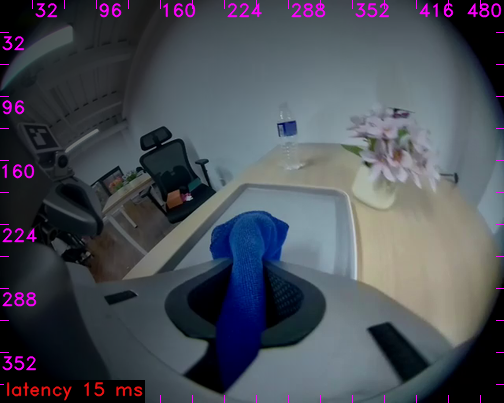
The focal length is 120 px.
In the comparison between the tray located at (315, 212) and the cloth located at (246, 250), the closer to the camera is the cloth.
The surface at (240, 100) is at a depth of 71 cm.
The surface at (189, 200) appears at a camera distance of 108 cm.
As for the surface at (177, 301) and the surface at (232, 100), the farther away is the surface at (232, 100).
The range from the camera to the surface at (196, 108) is 94 cm.
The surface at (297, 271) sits 7 cm from the camera.
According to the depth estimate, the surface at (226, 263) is 9 cm from the camera.
